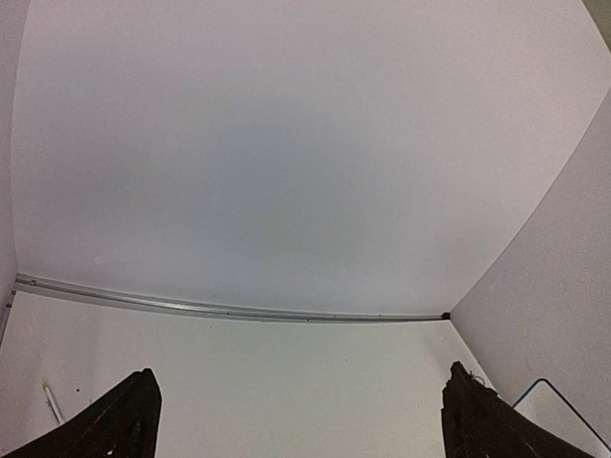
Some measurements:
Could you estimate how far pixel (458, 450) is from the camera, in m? 0.079 m.
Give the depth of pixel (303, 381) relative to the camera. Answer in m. 0.580 m.
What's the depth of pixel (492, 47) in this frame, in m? 0.458 m.
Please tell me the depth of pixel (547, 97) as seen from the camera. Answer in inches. 22.2 in.
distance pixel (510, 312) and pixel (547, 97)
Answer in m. 0.588 m.
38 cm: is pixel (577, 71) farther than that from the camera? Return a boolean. True
